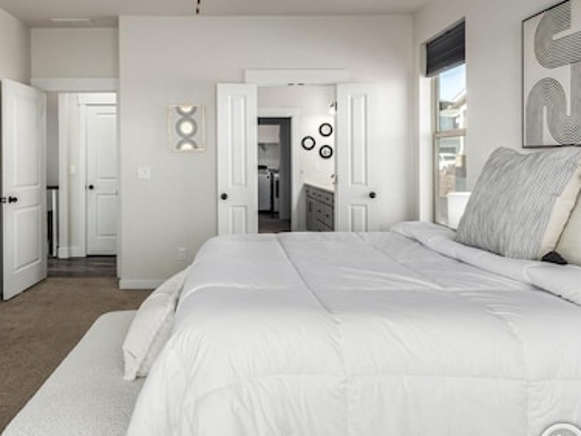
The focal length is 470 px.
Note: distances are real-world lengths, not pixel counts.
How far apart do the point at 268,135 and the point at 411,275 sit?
352 inches

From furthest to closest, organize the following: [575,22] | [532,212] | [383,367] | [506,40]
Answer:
[506,40]
[575,22]
[532,212]
[383,367]

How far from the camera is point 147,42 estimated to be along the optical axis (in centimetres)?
428

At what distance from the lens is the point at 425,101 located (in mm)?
4584

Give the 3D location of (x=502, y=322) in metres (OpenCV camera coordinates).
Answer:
(0.57, 0.28, 1.40)

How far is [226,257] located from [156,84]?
2860 mm

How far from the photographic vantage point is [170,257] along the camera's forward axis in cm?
453

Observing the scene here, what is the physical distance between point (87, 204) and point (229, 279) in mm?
4994

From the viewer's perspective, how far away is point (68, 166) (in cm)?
585

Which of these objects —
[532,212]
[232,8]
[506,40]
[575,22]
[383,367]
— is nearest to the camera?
[383,367]

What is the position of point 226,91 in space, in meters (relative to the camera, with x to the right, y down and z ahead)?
(-0.62, -1.20, 4.34)

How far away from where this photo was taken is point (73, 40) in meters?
4.56

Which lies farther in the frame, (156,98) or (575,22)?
(156,98)

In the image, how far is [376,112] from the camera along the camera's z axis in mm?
4564

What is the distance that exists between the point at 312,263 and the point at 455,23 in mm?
2736

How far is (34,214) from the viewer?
4431mm

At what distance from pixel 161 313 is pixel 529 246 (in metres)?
1.39

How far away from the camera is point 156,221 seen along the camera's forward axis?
4487mm

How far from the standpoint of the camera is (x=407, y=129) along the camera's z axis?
15.5ft

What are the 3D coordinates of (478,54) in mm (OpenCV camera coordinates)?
(1333, -1184, 3469)

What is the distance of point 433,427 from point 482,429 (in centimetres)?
13

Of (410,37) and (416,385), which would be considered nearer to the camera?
(416,385)
